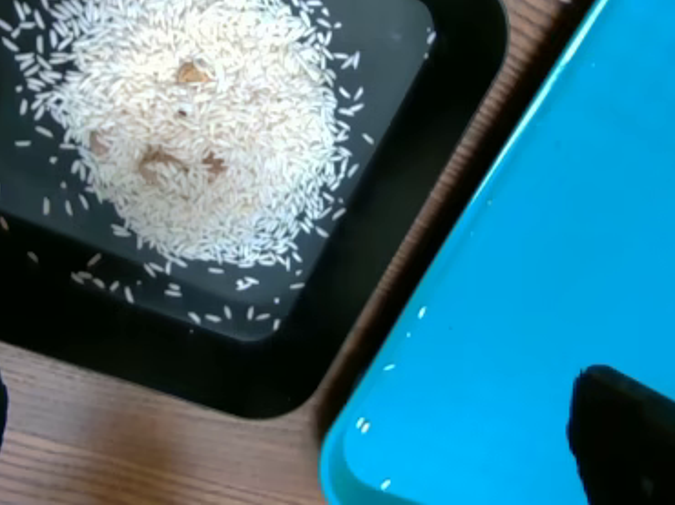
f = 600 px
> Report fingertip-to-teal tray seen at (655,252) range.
26.1 cm
